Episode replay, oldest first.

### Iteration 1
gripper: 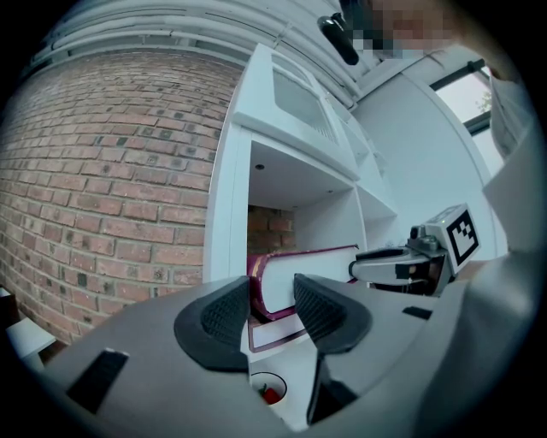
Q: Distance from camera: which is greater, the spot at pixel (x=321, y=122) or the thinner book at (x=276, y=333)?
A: the spot at pixel (x=321, y=122)
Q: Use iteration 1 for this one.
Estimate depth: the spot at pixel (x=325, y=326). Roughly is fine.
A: 69 mm
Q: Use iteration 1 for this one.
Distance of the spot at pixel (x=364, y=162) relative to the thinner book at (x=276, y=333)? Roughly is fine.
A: 804 mm

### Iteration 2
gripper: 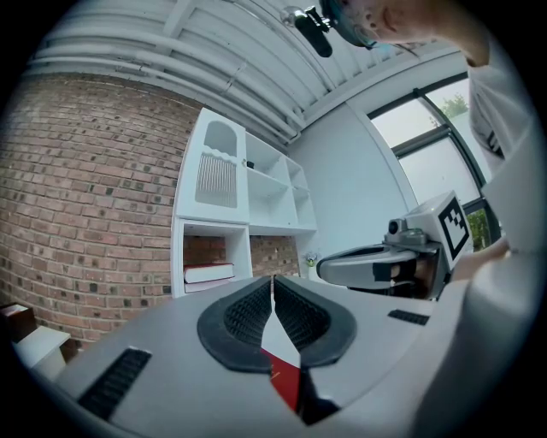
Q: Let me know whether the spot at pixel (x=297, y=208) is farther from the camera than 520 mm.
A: yep
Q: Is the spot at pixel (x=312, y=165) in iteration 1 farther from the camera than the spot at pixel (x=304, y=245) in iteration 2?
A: nope
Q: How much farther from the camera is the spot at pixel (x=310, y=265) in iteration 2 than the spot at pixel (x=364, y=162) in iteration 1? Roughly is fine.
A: 389 mm
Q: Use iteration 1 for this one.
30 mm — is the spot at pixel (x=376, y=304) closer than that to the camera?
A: nope
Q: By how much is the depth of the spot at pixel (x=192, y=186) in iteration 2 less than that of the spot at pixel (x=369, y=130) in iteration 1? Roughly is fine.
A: 562 mm
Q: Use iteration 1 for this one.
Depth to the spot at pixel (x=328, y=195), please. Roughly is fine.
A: 317 mm
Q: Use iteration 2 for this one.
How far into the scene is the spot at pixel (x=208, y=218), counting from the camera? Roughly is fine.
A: 445 mm
